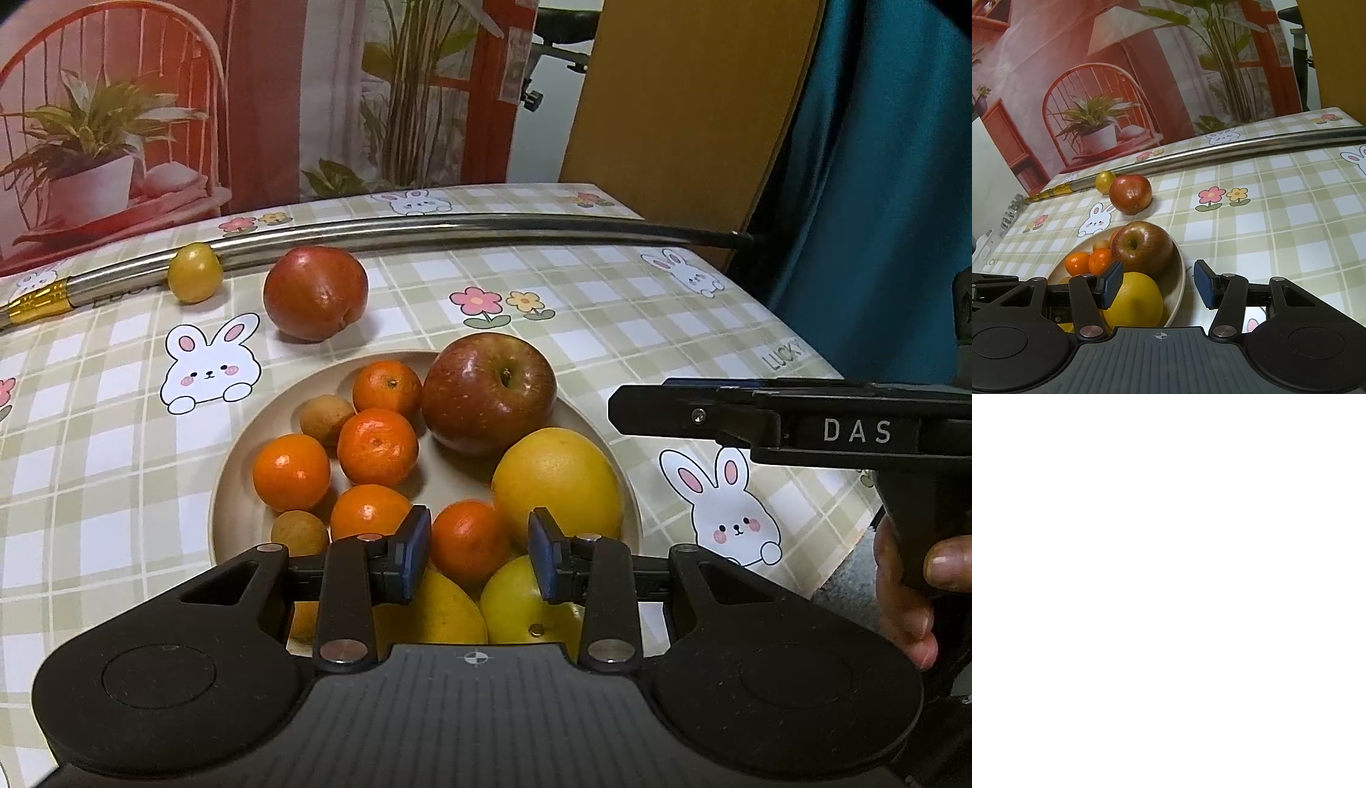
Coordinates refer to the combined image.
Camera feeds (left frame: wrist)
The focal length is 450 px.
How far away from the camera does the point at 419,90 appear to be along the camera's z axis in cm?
59.0

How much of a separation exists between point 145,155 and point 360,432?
0.607 metres

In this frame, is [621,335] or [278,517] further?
[621,335]

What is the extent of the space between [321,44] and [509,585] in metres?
0.702

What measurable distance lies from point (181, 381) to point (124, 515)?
0.101 m

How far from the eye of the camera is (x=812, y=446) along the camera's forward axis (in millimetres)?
99

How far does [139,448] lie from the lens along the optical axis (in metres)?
0.212

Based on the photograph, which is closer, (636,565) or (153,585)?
(636,565)

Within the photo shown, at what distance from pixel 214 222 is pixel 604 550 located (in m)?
0.503

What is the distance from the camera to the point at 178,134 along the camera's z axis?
1.473 ft

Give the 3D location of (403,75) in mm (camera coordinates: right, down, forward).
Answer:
(-113, -520, 561)

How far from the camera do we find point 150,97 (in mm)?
381

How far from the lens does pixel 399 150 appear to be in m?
0.657

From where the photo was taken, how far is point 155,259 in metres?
0.300

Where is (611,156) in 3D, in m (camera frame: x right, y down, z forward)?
(0.210, -0.396, 0.610)

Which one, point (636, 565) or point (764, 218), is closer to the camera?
point (636, 565)

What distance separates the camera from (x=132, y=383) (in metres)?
0.242

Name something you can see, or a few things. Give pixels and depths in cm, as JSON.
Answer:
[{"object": "small mandarin", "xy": [470, 539], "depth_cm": 17.4}]
